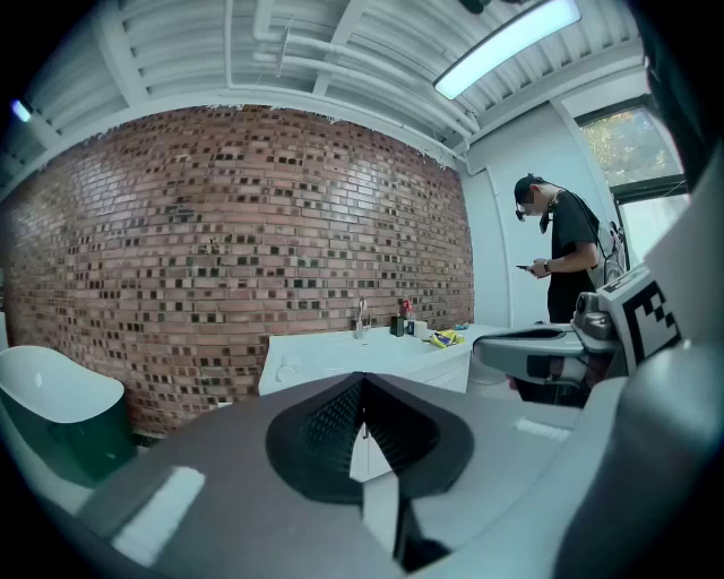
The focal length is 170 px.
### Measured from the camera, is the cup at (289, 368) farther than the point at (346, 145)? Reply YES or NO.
NO

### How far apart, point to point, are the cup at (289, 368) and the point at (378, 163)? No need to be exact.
149 cm

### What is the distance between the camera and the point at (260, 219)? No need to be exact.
84 cm

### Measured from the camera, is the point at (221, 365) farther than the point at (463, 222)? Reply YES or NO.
NO

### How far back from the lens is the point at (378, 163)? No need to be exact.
119 cm

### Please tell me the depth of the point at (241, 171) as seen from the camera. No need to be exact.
78 cm

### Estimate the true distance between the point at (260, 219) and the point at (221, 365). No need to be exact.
84 cm

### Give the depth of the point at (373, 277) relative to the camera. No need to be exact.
113 cm

